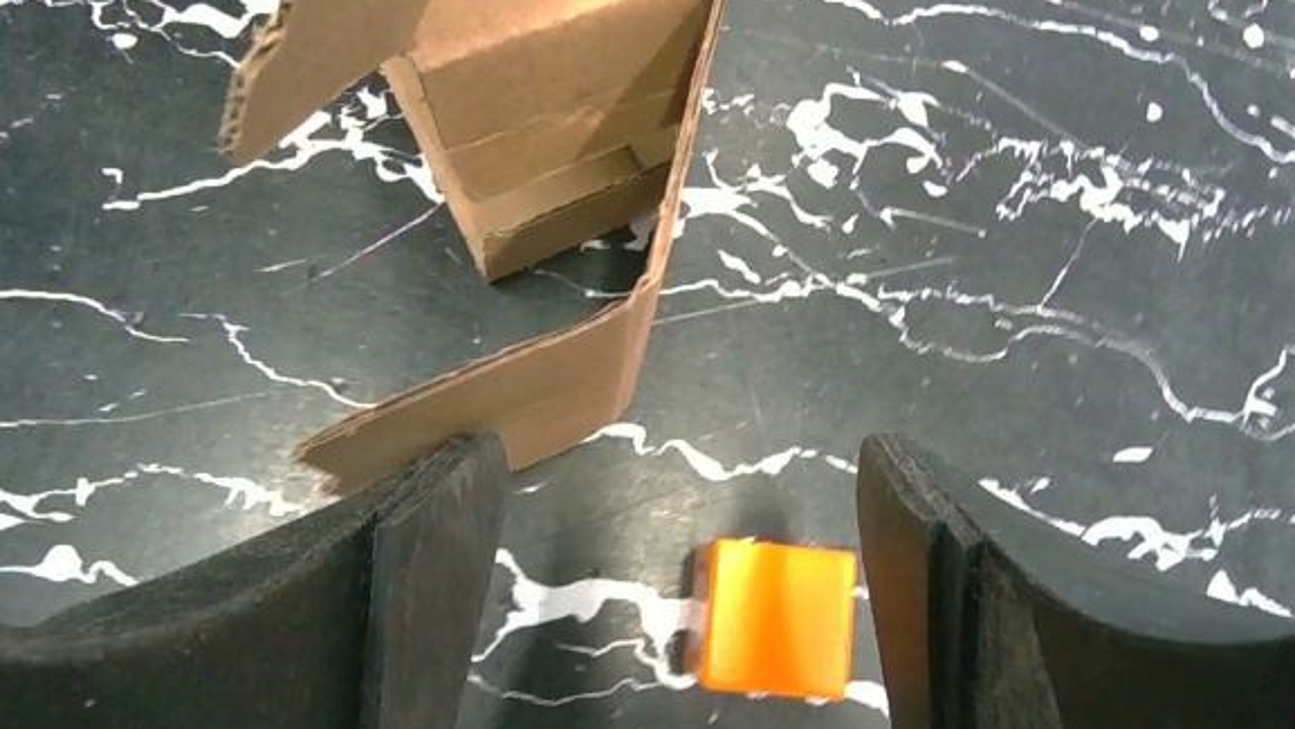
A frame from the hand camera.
please estimate depth for the small orange block
Use centimeters. 17.3 cm.
How wide is the small orange block, for grasping purposes, in centimeters? 2.9 cm.
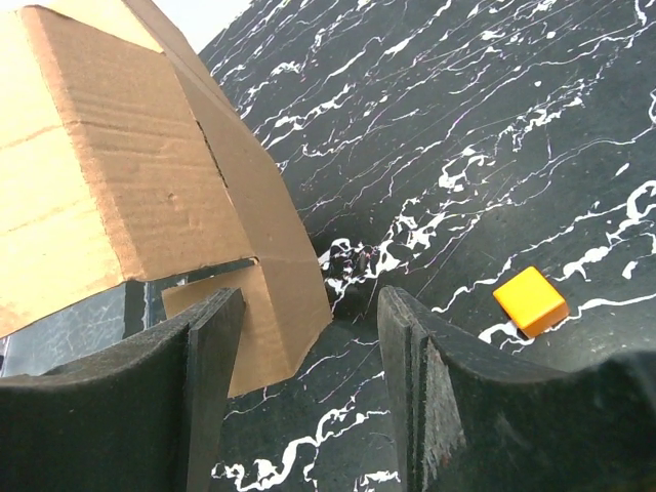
please estimate depth for the small orange block
Use centimeters. 23.2 cm.
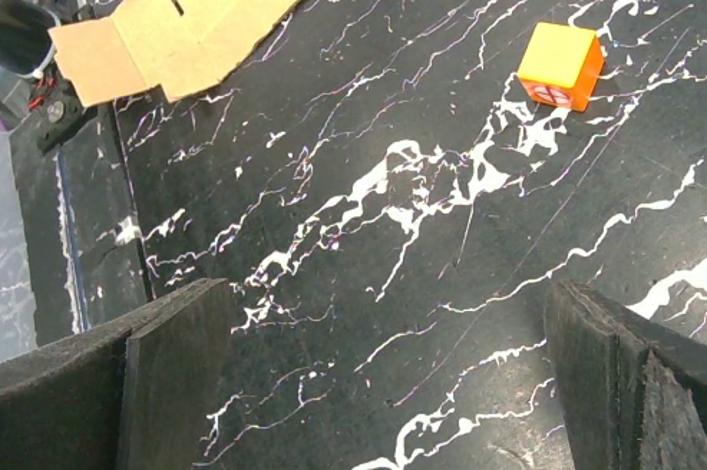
please estimate depth for the small orange block
Use centimeters. 25.5 cm.
